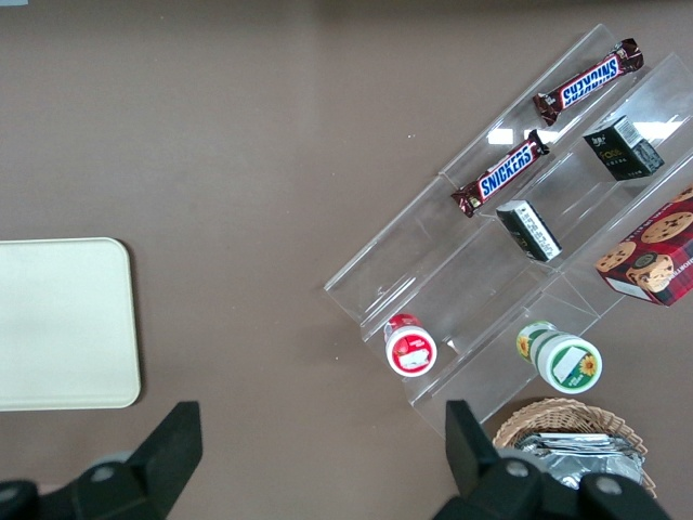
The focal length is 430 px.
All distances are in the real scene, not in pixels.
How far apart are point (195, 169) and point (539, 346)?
0.486 metres

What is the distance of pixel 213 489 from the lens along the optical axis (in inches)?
25.68

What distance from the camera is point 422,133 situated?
59.4 centimetres

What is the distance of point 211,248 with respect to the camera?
611 mm

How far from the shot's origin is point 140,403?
642 mm

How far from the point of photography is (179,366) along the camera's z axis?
2.073 ft

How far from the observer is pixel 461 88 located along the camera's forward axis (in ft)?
1.927

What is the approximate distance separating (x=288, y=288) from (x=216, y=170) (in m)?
0.194

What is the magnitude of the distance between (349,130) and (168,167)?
25.7 centimetres

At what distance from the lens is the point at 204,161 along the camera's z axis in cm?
59.9

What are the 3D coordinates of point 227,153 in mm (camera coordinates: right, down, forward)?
(-174, -144, 597)

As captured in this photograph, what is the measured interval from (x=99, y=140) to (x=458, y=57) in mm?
506

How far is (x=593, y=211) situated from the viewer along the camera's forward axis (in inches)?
23.31

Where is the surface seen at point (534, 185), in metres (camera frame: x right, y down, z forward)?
(0.245, -0.096, 0.584)

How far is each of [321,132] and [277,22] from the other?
154 millimetres

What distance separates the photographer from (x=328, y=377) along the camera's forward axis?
628mm

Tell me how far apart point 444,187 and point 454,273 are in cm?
12.1

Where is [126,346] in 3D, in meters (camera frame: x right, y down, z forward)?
(-0.330, 0.130, 0.629)
